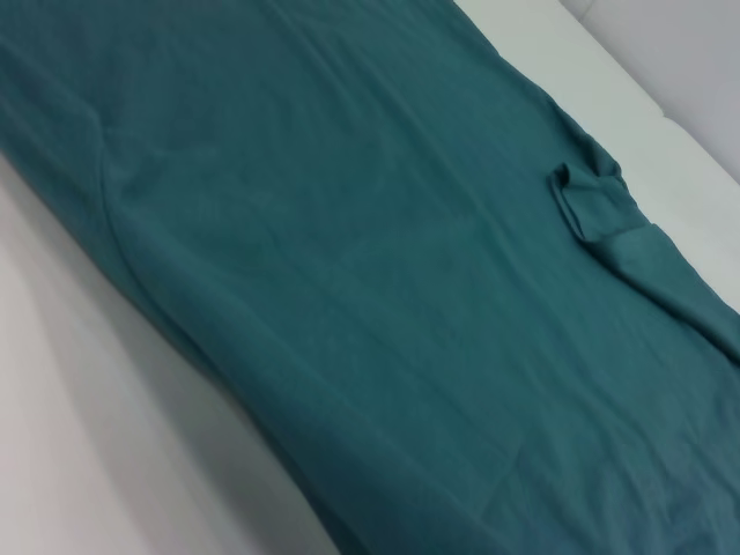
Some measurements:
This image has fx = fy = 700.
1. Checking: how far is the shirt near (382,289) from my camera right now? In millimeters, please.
326 mm
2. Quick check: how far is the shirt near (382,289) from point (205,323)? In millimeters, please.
99 mm
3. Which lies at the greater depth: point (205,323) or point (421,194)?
point (421,194)
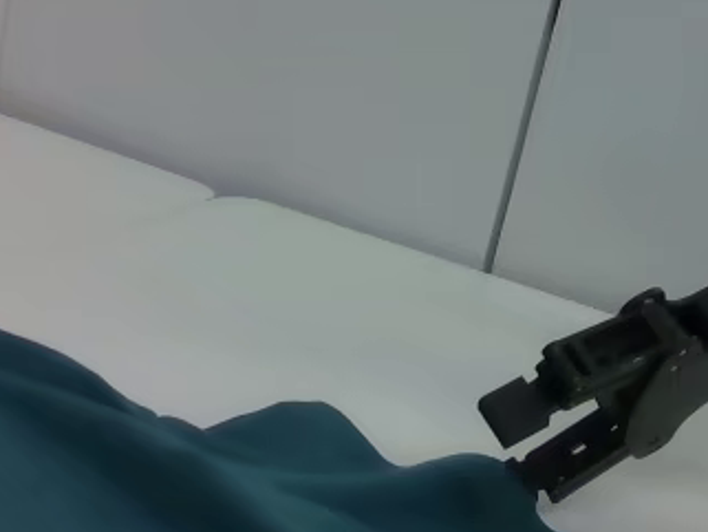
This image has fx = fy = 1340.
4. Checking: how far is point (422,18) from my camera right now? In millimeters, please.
845 mm
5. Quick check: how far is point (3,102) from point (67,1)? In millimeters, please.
91 mm
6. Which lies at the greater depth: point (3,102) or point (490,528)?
point (3,102)
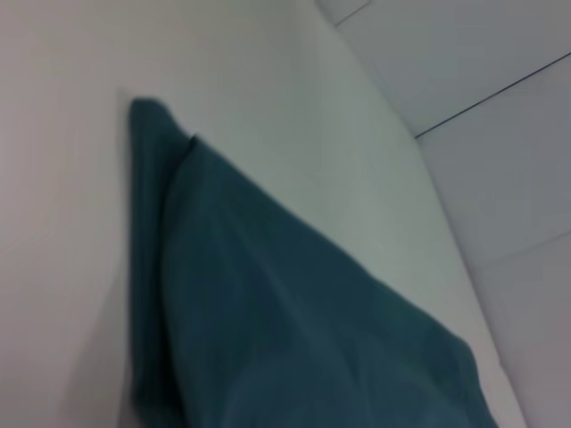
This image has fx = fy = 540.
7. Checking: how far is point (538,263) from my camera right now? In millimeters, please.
1012 mm
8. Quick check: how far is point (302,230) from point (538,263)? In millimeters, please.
742 mm
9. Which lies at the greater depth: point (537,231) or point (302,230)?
point (537,231)
